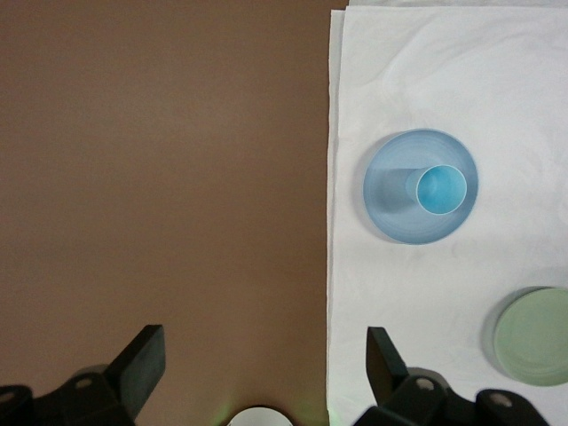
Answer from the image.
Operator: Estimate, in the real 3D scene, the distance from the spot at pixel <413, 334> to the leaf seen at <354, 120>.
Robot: Leaf not visible.
Operator: Locate the blue plate and estimate the distance from the camera (inches).
Robot: <398, 222>, 23.8 in
Operator: camera to the spot at pixel <121, 105> distance pls
Robot: Approximately 23.3 in.
Operator: Find the real distance, not the image one, between the spot at pixel <361, 74> and the cup seen at <440, 190>.
Robot: Approximately 9.1 in.
Operator: the depth at the spot at pixel <516, 390>?
Robot: Approximately 26.1 in.
